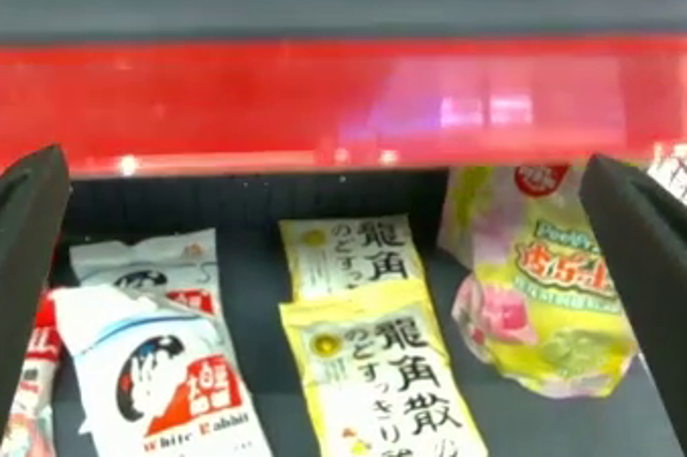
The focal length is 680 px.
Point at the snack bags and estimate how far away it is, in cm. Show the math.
Position in the image: (383, 374)
Edges: (311, 416), (452, 378)
Apparent size = √((452 - 311)² + (416 - 378)²) = 146 px
Physical size ≈ 11.9 cm
Depth = focal length · physical size / apparent size = 680 · 11.9 / 146 = 55.4 cm
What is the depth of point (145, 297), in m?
0.55
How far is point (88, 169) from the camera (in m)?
0.21
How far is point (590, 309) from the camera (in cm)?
50.1
